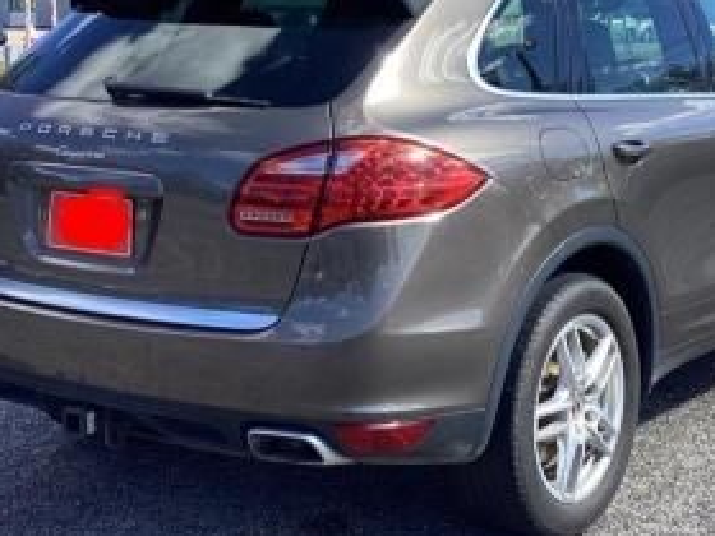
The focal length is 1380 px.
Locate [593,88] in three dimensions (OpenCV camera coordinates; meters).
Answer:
(0.70, -0.53, 4.02)

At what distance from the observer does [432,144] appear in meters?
3.42

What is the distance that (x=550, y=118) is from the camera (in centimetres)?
377

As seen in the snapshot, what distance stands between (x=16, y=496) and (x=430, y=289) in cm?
171

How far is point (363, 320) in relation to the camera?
334cm

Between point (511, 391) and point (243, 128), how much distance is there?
0.99 meters

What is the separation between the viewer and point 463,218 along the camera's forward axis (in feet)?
11.3

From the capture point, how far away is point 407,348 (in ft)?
11.1

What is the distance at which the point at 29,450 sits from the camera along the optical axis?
4.79m

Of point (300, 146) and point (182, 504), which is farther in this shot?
point (182, 504)

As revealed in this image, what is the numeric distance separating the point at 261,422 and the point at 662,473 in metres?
1.62

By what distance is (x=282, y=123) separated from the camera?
341 cm

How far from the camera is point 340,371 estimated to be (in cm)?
334

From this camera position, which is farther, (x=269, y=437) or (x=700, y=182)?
(x=700, y=182)

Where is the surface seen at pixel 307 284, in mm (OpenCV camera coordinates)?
(-120, 39, 3367)

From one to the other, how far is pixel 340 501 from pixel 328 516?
126 mm

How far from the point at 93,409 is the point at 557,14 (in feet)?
5.72

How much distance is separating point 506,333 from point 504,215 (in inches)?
12.0

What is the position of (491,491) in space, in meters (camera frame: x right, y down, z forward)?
(0.36, 0.60, 3.74)

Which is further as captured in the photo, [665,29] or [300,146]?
[665,29]

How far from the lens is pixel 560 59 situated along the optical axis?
3972 mm
